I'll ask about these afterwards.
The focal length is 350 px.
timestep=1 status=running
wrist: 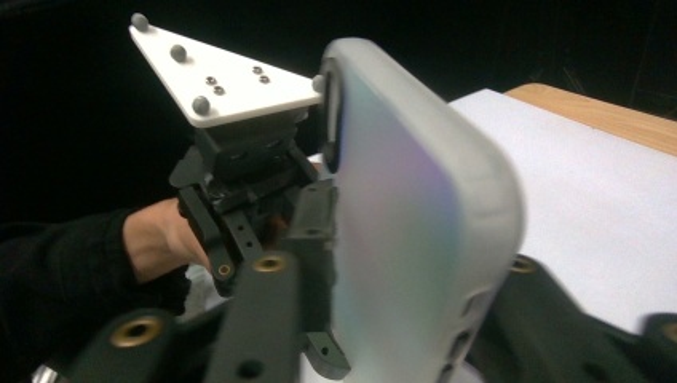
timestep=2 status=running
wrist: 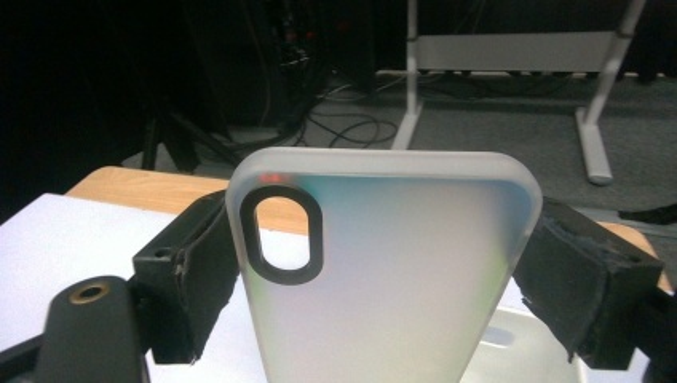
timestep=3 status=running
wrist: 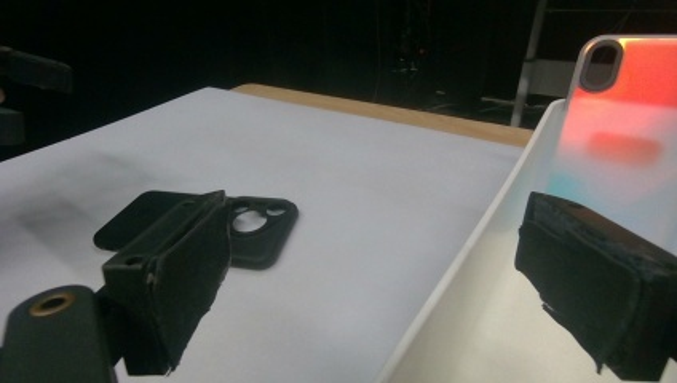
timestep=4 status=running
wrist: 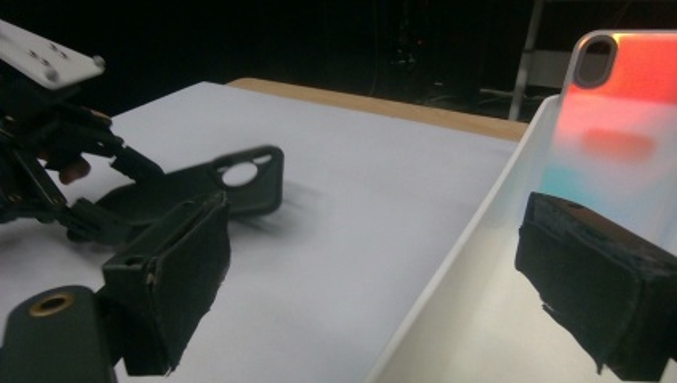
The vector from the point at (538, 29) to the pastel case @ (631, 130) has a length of 155.0 centimetres.
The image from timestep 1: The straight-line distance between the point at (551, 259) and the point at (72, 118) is 92.6 centimetres.
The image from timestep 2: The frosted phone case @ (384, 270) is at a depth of 8.1 centimetres.
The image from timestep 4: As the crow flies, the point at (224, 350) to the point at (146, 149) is 32.3 centimetres.
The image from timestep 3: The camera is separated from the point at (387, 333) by 21.1 centimetres.
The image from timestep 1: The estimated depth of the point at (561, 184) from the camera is 36.1 centimetres.
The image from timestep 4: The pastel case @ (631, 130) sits 22.8 centimetres from the camera.
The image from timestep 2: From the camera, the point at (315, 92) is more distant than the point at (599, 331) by 188.5 centimetres.
